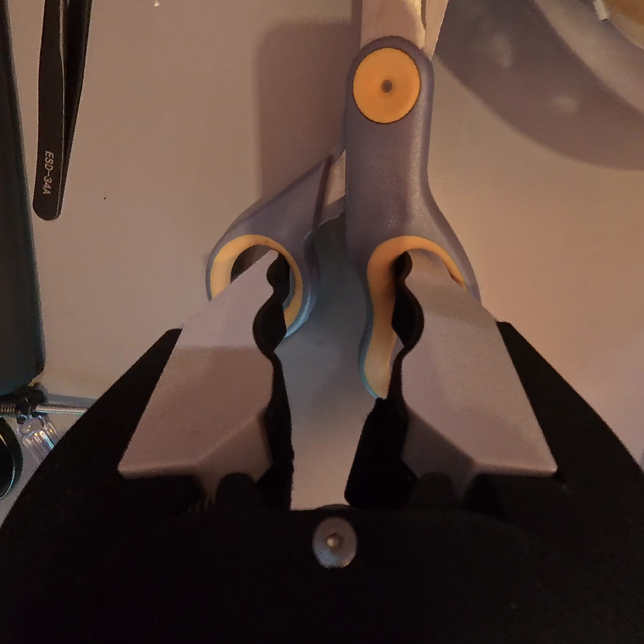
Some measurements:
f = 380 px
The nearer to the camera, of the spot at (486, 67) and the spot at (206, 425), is the spot at (206, 425).
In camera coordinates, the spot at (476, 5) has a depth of 117 millimetres.
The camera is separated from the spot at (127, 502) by 62 millimetres.
